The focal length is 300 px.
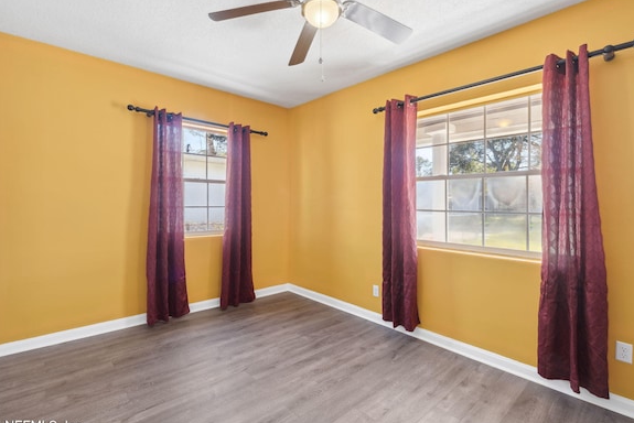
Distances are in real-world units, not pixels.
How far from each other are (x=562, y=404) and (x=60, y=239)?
4140 millimetres

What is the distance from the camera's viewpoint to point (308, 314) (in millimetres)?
3505

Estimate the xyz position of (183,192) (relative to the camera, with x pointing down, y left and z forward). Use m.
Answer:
(-0.22, 1.50, 3.35)

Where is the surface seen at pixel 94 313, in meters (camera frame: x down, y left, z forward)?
(0.99, 2.17, 2.89)

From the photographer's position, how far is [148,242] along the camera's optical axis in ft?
10.0

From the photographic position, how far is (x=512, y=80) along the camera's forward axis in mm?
2376

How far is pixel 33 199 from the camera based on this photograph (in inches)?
101

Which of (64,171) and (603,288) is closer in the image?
(603,288)

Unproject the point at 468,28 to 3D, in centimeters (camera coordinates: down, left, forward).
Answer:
(-145, -119, 239)

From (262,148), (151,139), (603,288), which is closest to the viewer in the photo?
(603,288)

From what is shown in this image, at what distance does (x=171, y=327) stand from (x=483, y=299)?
298 cm

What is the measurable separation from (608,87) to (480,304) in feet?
5.81

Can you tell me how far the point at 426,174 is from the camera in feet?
9.93

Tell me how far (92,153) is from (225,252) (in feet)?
5.56

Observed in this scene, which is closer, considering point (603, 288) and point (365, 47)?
point (603, 288)

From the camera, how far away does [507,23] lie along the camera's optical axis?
2319 mm

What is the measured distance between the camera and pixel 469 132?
2740 mm

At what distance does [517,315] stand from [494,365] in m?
0.45

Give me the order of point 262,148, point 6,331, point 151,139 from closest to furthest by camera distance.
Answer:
point 6,331 → point 151,139 → point 262,148

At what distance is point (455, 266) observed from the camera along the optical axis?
106 inches

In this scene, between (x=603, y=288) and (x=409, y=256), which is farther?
(x=409, y=256)

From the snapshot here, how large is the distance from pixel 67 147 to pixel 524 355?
14.0 feet

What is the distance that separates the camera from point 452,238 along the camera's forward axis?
284 cm
